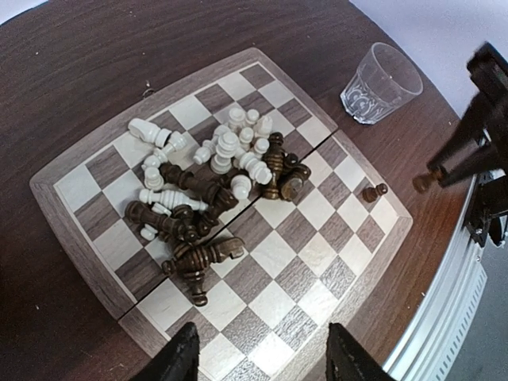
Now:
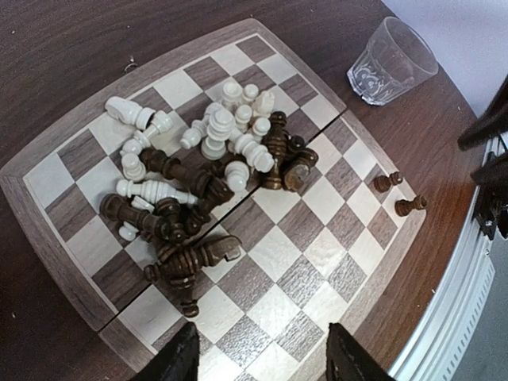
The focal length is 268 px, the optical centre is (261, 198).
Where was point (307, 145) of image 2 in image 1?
[301, 161]
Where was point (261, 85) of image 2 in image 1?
[262, 109]
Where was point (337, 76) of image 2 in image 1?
[332, 98]
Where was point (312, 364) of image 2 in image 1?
[307, 354]
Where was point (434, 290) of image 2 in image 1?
[424, 293]
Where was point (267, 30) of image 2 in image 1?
[267, 58]
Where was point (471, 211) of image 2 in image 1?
[462, 220]
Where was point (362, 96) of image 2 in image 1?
[354, 116]
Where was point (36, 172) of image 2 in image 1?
[66, 181]
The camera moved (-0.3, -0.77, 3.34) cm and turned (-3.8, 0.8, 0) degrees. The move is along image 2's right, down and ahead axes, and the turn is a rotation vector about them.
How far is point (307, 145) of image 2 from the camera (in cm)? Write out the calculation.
Same point in image 1: (301, 161)
Lens distortion: small
Corrected for the turn = (301, 161) rotated by (3.8, -0.8, 0) degrees = (298, 143)
Disparity in x = 298 - 307 = -9 px, too small to triangulate
Depth ≈ 22.2 cm
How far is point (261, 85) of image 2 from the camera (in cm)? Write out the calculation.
Same point in image 1: (262, 109)
Lens distortion: too large to triangulate
Depth ≈ 22.4 cm
